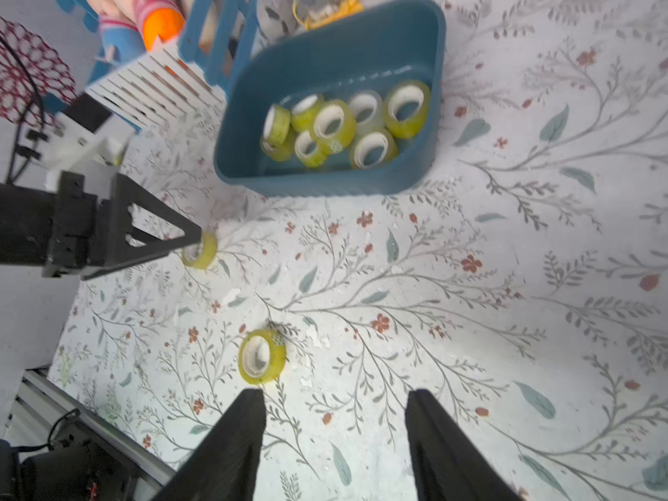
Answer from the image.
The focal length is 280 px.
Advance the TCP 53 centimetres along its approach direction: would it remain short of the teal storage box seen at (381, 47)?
no
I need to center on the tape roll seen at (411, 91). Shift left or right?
right
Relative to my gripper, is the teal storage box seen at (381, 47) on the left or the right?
right
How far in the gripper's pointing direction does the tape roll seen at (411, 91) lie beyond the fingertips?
~253 millimetres
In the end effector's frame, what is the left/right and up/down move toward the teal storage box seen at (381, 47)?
right 47 millimetres / up 128 millimetres
